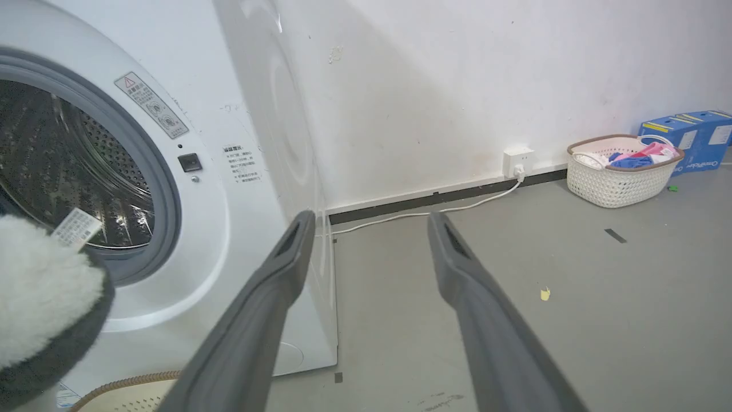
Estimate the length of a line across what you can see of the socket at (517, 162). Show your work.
Actual size ≈ 10.6 cm
Edges: (502, 162), (533, 162)
Size in pixels = 533 - 502 = 31 px
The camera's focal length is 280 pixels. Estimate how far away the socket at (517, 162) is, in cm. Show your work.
Depth = focal length * actual size / size in pixels = 280 * 10.6 / 31 = 95.7 cm
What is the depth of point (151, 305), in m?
0.446
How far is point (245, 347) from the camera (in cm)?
6.1
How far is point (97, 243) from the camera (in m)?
0.485
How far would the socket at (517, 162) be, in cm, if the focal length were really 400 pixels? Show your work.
Depth = focal length * actual size / size in pixels = 400 * 10.6 / 31 = 136.8 cm
